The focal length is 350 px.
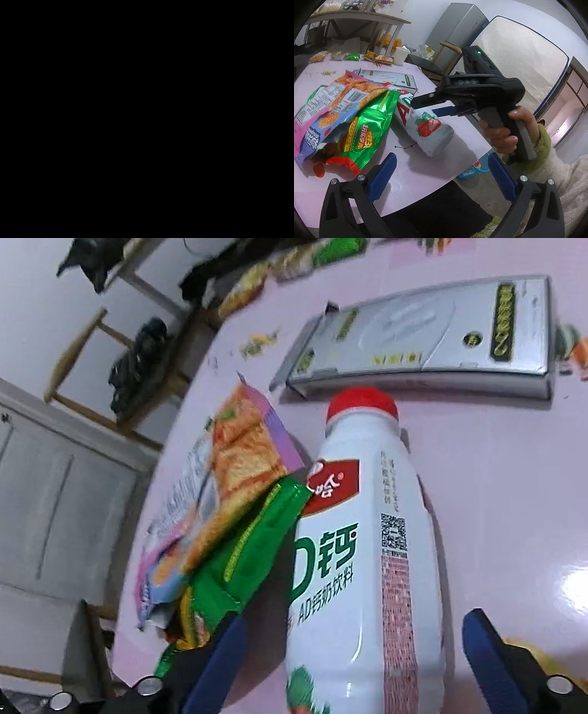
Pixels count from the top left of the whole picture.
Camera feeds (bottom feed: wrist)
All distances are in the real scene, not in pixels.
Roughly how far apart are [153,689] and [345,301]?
347 millimetres

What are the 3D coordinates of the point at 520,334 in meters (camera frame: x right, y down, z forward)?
(0.112, -0.080, 0.142)

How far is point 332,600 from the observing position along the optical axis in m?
0.12

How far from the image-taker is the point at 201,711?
0.07m

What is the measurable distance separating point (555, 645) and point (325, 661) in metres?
0.10

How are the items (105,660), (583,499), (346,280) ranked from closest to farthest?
(583,499), (346,280), (105,660)

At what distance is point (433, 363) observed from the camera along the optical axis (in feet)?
0.58

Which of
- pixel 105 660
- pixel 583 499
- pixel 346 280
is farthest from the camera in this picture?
pixel 105 660

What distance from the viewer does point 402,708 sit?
0.09 metres

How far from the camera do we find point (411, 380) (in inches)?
7.69

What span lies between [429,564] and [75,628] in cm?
83.5

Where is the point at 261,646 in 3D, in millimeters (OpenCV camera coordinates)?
(-23, 105, 195)

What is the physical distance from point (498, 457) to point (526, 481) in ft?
0.07

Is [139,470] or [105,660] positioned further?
[139,470]

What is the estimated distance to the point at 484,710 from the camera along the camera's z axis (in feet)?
0.34

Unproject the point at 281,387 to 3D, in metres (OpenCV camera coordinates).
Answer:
(-0.013, -0.081, 0.306)

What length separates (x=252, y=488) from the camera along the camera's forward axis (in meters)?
0.18

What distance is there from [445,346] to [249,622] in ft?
0.68

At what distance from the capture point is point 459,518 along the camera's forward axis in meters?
0.15

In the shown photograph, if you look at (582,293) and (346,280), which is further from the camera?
(346,280)

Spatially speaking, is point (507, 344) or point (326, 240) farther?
point (326, 240)

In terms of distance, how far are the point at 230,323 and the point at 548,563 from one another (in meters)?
0.52

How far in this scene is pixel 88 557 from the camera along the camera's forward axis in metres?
1.53
